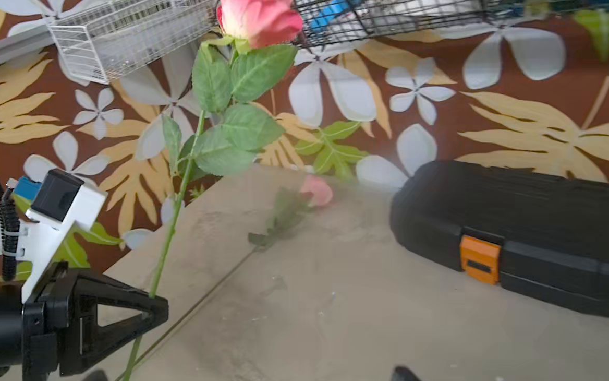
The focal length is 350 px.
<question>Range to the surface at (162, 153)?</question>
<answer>776 mm.</answer>
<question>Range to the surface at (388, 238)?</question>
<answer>550 mm.</answer>
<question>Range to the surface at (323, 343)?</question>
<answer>433 mm.</answer>
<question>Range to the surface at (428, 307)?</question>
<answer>446 mm.</answer>
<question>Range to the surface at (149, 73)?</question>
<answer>719 mm.</answer>
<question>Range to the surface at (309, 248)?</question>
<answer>570 mm.</answer>
